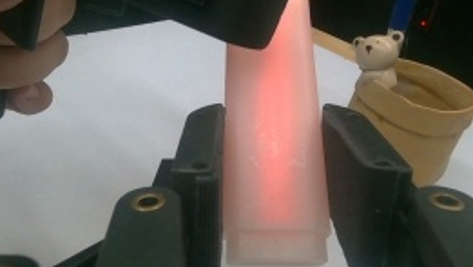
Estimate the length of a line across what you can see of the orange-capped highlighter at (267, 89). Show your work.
Physical size ≈ 2.1 cm
Edge pixels: (227, 89), (316, 89)
Size in pixels = 316 - 227 = 89 px
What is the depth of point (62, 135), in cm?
29.6
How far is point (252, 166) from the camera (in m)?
0.086
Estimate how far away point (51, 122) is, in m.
0.307
